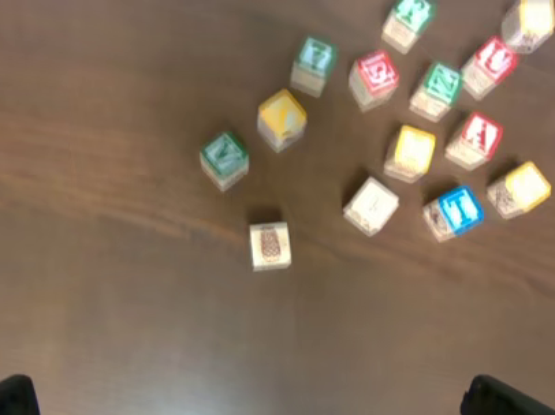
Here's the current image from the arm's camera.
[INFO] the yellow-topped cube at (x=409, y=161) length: 1.7in.
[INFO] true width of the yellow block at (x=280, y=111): 1.2in.
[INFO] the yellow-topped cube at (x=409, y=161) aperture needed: 1.2in.
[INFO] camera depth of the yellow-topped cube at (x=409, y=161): 14.6in.
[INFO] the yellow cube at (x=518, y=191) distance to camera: 14.5in.
